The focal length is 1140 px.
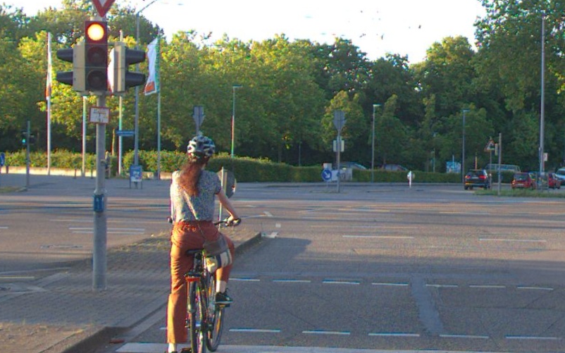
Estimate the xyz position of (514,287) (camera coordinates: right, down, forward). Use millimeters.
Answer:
(3214, 1480, 15587)

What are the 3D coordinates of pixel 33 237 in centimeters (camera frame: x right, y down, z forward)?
(-496, 117, 2379)

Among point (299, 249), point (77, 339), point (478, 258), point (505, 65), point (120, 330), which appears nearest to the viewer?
point (77, 339)

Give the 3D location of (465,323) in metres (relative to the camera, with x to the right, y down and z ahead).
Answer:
(1.96, 1.51, 12.12)

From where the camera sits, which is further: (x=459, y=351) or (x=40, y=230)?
(x=40, y=230)

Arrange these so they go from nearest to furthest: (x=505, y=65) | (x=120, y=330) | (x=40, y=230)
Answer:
(x=120, y=330)
(x=40, y=230)
(x=505, y=65)

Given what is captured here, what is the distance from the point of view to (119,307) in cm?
1286

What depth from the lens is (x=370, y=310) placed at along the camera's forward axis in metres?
13.0

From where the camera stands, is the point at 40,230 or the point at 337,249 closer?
the point at 337,249

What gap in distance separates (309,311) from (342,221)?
54.9 ft

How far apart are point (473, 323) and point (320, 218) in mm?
18797

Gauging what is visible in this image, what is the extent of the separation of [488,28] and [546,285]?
5365 centimetres

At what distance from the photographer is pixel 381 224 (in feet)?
94.2

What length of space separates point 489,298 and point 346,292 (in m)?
1.84

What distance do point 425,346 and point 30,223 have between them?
1843cm

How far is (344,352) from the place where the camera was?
391 inches

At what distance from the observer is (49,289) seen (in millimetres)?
14546

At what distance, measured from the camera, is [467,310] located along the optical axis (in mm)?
13172

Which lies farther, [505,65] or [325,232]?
[505,65]

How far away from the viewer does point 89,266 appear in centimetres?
1699

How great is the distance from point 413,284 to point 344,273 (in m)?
1.36

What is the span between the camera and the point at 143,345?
10.2 meters

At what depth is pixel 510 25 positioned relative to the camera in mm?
65328
